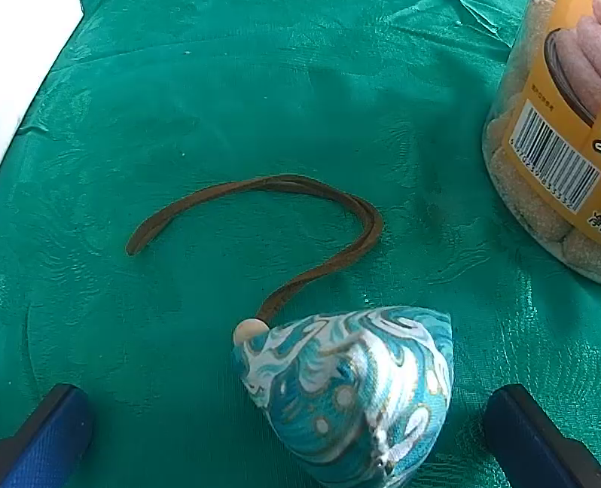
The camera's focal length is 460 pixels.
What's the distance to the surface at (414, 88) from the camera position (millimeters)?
222 mm

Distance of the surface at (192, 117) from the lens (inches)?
8.0 in

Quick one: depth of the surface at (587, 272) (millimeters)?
151 mm

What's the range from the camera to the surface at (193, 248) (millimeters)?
158 mm

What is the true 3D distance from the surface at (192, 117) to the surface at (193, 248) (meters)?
0.075 m

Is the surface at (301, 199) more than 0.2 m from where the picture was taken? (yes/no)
no

